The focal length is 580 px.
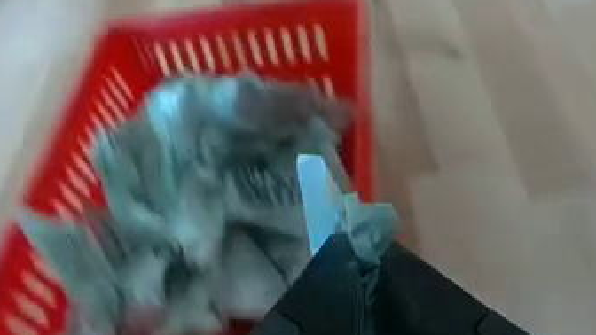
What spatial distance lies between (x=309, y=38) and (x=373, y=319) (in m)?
0.165

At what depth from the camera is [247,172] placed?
19.6 cm

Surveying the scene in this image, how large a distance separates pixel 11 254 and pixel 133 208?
3.8 cm

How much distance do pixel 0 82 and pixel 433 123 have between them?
250 millimetres

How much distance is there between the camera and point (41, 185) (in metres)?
0.193

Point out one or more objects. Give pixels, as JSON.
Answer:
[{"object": "held packet", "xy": [325, 213]}]

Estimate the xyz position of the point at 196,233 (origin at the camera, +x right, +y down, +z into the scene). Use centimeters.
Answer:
(-3.1, 2.0, 17.7)

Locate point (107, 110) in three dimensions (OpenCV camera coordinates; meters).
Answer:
(-0.076, -0.023, 0.232)

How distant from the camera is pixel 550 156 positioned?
224mm

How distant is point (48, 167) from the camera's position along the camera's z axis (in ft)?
0.646

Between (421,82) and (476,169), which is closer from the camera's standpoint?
(476,169)

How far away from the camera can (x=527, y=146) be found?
23.0 cm

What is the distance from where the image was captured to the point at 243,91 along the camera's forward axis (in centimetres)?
19.4

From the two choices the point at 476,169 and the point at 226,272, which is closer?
the point at 226,272

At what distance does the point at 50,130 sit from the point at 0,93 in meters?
0.057

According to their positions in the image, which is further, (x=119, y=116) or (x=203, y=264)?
(x=119, y=116)

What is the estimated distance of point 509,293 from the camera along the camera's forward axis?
0.191m

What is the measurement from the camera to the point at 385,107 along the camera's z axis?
10.27 inches
